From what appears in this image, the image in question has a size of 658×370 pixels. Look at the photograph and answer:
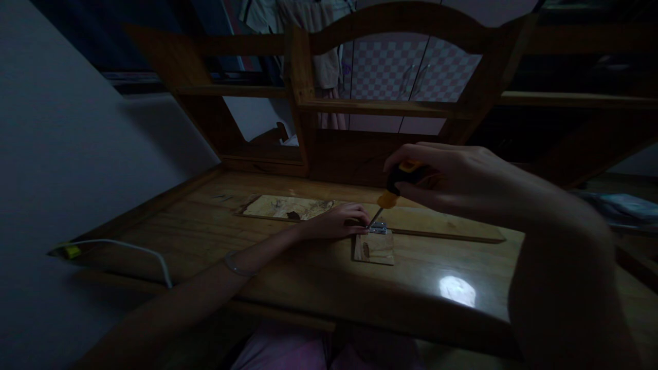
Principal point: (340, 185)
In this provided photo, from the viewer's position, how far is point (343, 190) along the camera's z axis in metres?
0.47

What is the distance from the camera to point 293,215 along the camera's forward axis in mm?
357

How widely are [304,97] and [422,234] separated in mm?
463

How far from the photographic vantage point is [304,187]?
0.48m

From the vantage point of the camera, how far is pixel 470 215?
117mm

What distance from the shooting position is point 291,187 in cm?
47.5

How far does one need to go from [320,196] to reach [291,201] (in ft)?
0.26

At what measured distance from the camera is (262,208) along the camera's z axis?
376mm

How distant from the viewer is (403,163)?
0.17 m

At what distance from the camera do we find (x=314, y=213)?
0.36m

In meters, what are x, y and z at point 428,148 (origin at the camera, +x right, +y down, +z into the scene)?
(0.074, -0.042, 0.135)

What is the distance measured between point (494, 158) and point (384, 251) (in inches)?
10.03

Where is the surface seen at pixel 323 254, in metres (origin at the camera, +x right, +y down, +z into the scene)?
(-0.033, 0.167, 0.292)

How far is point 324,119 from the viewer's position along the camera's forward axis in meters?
1.02

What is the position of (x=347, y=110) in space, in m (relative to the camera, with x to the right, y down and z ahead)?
(0.013, -0.209, 0.334)

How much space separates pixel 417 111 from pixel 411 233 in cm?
31.5
